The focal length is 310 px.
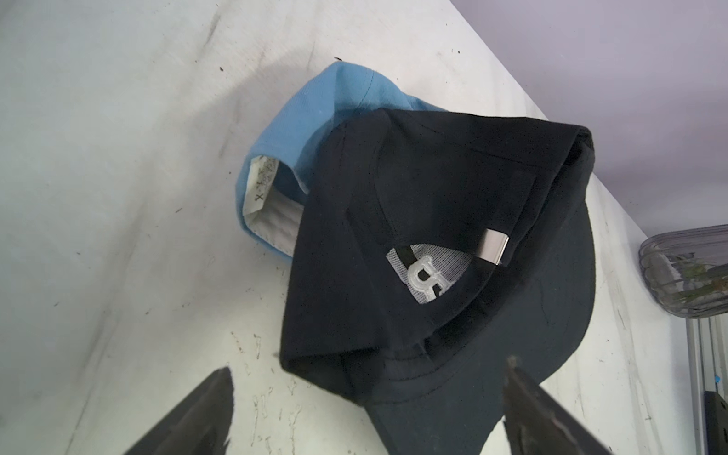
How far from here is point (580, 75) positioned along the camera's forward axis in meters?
0.424

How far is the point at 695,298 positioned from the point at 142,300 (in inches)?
21.94

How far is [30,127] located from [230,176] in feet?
0.301

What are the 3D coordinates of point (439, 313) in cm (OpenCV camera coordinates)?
(4.5, 4.7, 18.4)

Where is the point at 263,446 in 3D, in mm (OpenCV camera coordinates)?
(-50, 102, 160)

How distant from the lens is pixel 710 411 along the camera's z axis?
36.7 centimetres

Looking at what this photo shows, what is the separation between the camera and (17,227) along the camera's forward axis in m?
0.142

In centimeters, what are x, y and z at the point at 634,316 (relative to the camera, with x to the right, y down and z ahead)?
(31.9, 9.8, 36.0)

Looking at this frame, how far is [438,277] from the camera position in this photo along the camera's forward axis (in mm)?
224

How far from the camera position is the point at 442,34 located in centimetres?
35.7

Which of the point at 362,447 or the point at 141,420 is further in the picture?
the point at 362,447

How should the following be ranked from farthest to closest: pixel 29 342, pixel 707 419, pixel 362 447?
pixel 707 419, pixel 362 447, pixel 29 342

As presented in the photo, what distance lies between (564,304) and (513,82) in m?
0.308

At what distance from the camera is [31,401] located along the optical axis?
12.9 centimetres

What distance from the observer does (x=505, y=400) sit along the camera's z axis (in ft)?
0.327

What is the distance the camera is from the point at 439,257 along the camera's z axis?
0.230 metres

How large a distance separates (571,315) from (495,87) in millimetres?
275

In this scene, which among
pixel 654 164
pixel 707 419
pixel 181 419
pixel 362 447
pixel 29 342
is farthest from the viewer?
pixel 654 164

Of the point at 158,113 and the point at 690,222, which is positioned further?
the point at 690,222

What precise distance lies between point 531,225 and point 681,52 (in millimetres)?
378

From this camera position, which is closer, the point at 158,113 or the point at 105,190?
the point at 105,190

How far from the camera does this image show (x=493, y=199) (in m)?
0.206
